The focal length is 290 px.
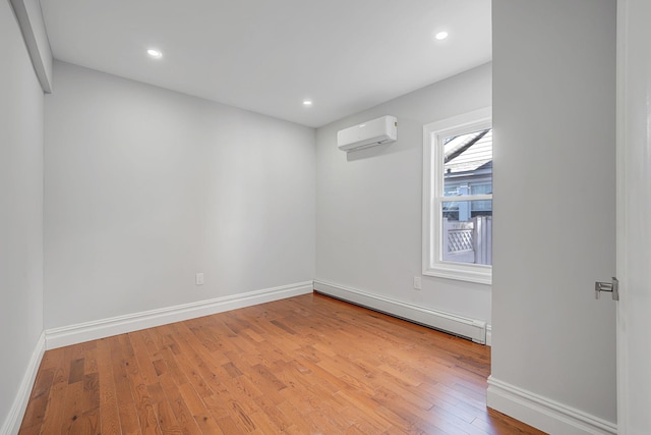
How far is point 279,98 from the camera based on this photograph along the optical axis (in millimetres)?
3342

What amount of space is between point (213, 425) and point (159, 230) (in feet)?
6.86

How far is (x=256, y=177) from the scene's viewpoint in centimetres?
381

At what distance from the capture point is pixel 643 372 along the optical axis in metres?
0.61

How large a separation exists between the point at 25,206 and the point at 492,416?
10.1 ft

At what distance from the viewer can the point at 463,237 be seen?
292 cm

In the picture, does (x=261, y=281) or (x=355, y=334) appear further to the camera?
(x=261, y=281)

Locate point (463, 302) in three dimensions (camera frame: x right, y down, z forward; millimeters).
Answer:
(1298, 795, 2750)

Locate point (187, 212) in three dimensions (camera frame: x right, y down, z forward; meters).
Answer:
(-1.52, -0.06, 3.22)

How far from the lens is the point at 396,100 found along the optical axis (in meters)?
3.35

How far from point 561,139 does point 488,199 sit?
1.30m

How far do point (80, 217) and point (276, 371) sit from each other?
2193 mm

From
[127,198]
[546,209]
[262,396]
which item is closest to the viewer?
[546,209]

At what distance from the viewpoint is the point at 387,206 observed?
3430 millimetres

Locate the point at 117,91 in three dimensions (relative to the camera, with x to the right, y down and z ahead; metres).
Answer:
(-1.99, -1.20, 2.79)

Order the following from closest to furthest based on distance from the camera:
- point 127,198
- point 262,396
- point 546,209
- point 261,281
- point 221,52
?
point 546,209 → point 262,396 → point 221,52 → point 127,198 → point 261,281

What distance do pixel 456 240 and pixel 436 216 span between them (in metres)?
0.31

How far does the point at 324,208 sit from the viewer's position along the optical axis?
4.30m

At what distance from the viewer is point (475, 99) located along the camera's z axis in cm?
267

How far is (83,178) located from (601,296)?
12.3ft

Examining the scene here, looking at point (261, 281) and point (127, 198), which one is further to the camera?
point (261, 281)

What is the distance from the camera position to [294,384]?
1.96m

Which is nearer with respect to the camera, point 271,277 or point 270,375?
point 270,375
